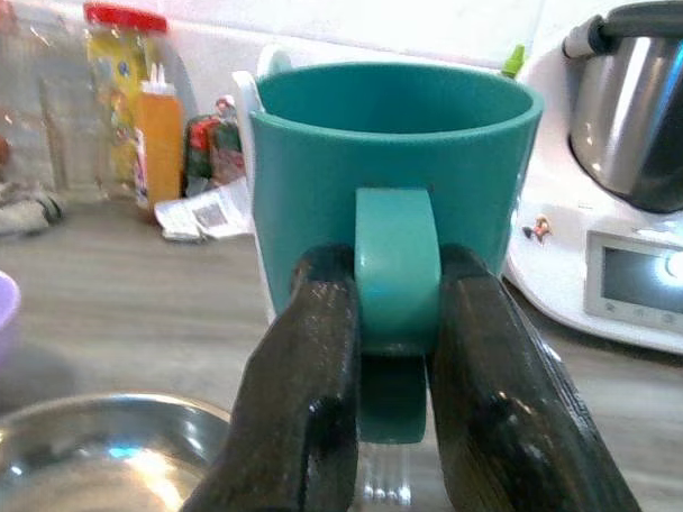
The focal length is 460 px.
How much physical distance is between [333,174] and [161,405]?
0.183 meters

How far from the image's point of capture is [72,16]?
0.632 meters

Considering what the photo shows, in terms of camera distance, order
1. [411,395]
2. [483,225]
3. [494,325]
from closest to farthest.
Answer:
[494,325] < [411,395] < [483,225]

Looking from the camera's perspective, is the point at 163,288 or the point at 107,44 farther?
the point at 107,44

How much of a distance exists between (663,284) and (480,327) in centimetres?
43.0

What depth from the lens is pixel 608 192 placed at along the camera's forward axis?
1.466 ft

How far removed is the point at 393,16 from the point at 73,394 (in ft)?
2.000

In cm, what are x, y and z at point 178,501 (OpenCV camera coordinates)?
(-7.1, 10.7, 20.2)

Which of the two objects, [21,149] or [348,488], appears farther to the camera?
[21,149]

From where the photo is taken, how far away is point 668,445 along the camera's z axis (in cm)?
30.2

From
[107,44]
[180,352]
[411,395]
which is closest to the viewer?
[411,395]

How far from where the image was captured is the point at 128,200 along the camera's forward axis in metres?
0.615

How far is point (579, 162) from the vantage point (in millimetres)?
478

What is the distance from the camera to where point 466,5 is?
634mm

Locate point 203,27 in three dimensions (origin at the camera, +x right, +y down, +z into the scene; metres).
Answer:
(-0.200, -0.333, 0.659)

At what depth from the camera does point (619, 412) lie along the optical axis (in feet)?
1.075

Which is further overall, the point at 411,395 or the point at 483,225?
the point at 483,225

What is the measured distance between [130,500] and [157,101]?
0.433 m

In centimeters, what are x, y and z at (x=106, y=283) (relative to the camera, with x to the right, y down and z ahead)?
(-20.6, 2.4, 40.2)

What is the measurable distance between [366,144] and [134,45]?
64.0 cm

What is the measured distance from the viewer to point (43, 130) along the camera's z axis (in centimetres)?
58.3

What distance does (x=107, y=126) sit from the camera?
2.005ft

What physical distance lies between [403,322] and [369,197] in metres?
0.028
